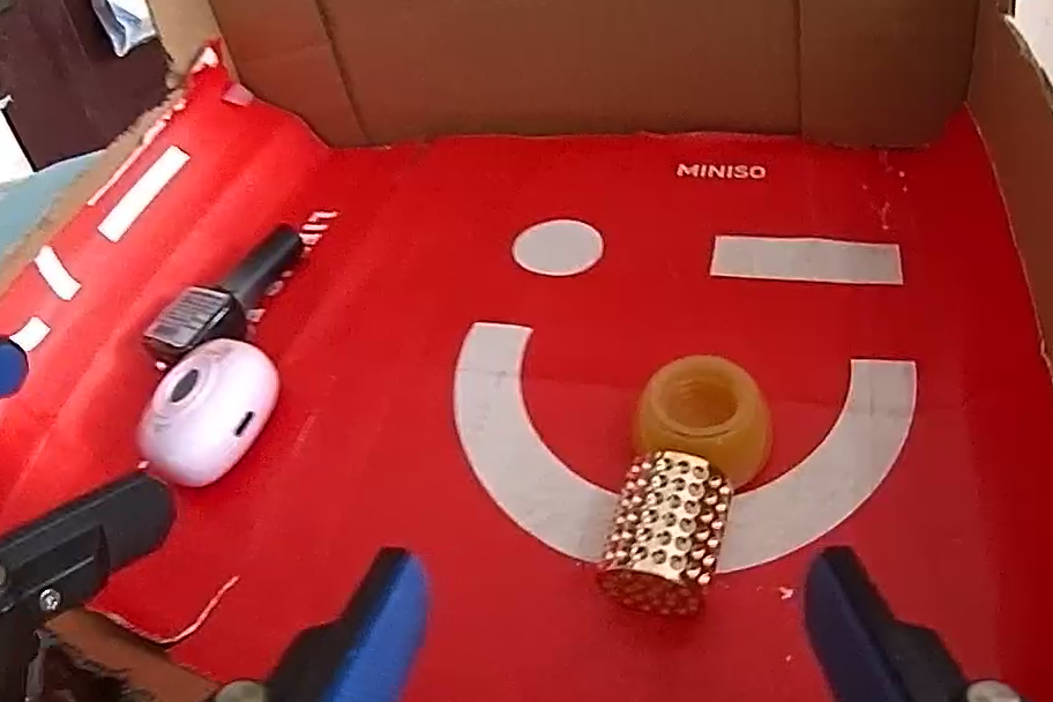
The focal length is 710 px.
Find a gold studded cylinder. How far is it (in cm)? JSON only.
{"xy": [665, 537], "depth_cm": 14.7}
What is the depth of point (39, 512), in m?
0.192
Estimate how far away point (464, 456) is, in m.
0.195
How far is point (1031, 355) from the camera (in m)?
0.162
